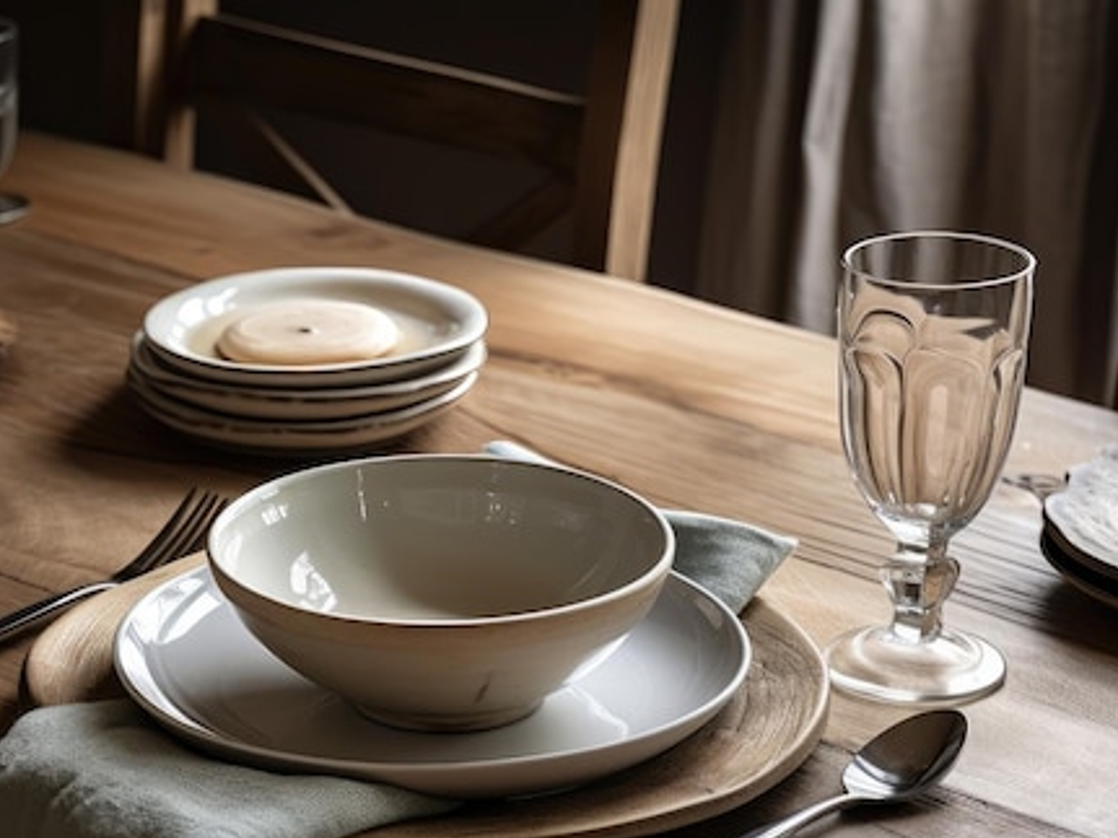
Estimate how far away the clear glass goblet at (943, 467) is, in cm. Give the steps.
Opposite edges: (940, 230), (905, 705)
Actual span ≈ 22.6 cm
Apparent span = √((940 − 905)² + (705 − 230)²) = 476 px
Focal length ≈ 2080 px
Depth = focal length × actual span ÷ apparent span = 2080 × 22.6 ÷ 476 = 98.8 cm
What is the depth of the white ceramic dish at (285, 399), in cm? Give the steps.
Opposite edges: (135, 361), (480, 371)
Actual span ≈ 20.9 cm
Apparent span = √((480 − 135)² + (371 − 361)²) = 345 px
Depth = focal length × actual span ÷ apparent span = 2080 × 20.9 ÷ 345 = 126.0 cm
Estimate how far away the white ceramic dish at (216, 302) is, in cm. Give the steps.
Opposite edges: (142, 328), (487, 328)
Actual span ≈ 22.8 cm
Apparent span = 487 − 142 = 345 px
Depth = focal length × actual span ÷ apparent span = 2080 × 22.8 ÷ 345 = 137.5 cm
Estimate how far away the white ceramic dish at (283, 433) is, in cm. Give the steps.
Opposite edges: (131, 391), (470, 391)
Actual span ≈ 20.6 cm
Apparent span = 470 − 131 = 339 px
Depth = focal length × actual span ÷ apparent span = 2080 × 20.6 ÷ 339 = 126.4 cm
